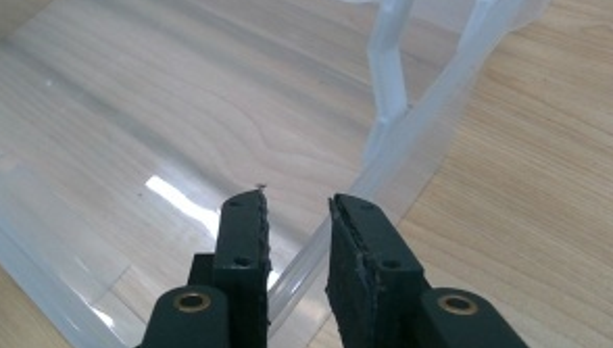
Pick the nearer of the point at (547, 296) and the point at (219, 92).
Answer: the point at (547, 296)
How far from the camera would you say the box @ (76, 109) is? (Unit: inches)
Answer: approximately 10.6 inches
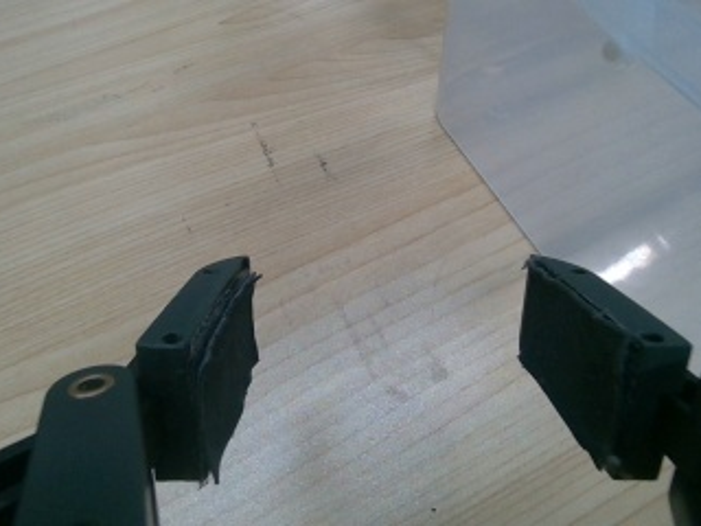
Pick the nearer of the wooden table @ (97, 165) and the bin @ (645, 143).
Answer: the bin
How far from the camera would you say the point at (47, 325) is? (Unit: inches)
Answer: approximately 6.9 inches
